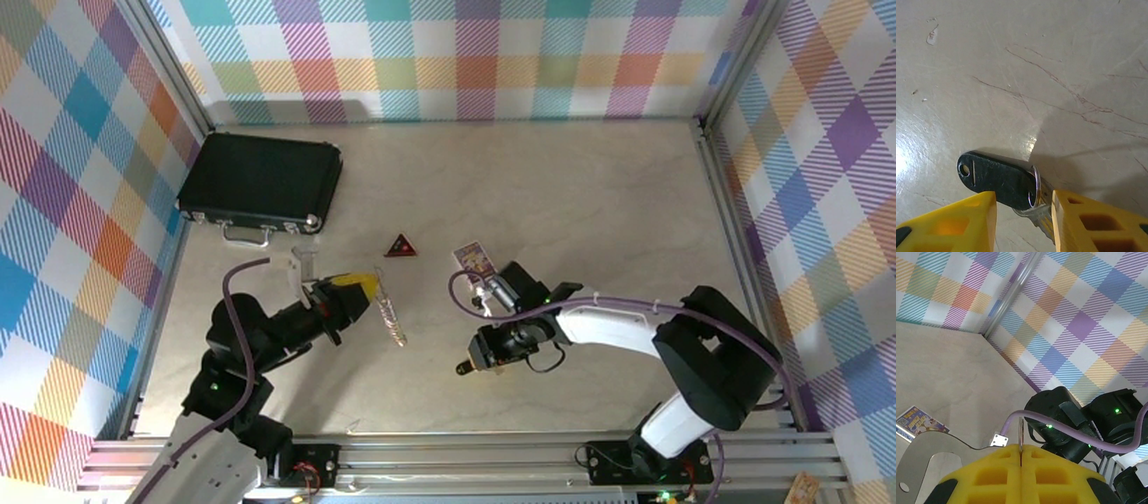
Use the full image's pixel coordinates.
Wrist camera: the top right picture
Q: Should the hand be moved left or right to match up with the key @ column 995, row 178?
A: Left
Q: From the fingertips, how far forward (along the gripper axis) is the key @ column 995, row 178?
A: 17 millimetres
